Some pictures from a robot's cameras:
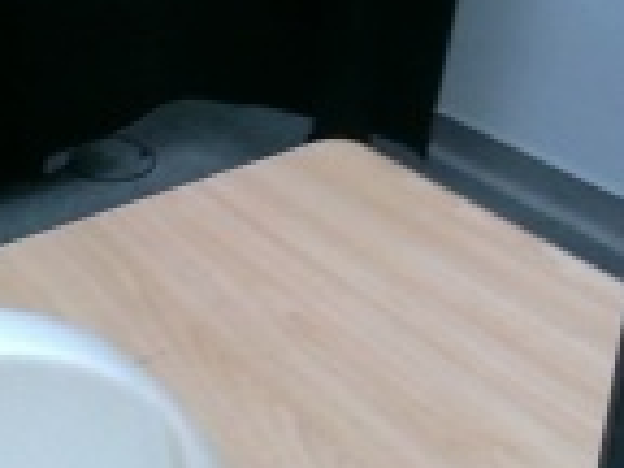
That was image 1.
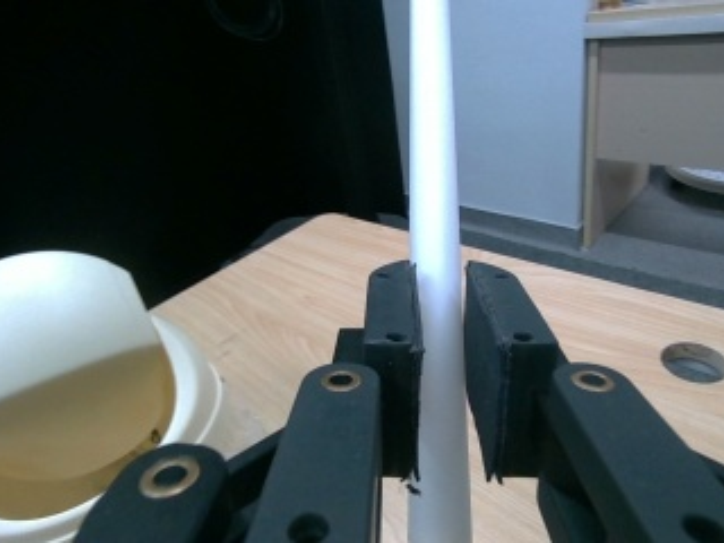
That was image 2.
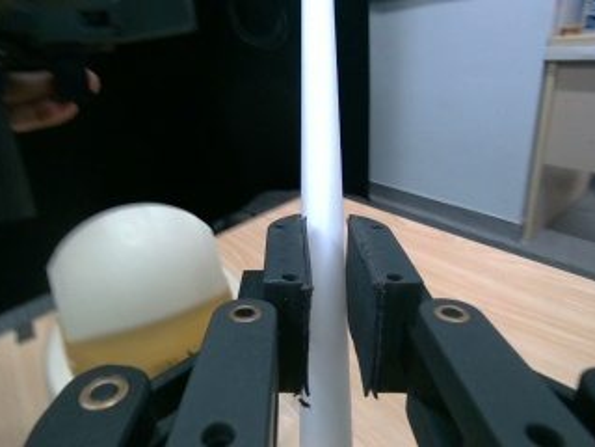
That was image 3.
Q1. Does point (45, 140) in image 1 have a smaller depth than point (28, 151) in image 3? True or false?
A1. false

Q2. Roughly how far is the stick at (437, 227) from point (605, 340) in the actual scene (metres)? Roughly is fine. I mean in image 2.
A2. 0.4 m

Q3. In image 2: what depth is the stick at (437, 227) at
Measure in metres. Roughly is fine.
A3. 0.1 m

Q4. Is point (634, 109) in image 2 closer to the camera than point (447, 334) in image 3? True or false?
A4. false

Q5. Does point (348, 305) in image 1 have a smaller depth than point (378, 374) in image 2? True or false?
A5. false

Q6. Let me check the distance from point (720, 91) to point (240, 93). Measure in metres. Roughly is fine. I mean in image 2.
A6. 1.3 m

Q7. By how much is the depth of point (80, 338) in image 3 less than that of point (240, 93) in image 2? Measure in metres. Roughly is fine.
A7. 1.3 m

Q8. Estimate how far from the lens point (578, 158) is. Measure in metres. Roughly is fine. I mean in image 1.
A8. 1.8 m

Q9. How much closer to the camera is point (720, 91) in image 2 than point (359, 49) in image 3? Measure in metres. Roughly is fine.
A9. 0.4 m

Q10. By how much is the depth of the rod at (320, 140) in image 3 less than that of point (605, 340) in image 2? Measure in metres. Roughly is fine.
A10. 0.3 m

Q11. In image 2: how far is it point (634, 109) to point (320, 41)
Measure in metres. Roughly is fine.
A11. 0.9 m

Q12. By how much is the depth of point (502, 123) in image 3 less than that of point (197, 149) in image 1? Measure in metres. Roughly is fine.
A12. 0.3 m

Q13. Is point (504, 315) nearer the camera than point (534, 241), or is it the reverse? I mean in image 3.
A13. point (504, 315)

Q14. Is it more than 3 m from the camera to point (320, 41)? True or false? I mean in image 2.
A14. false

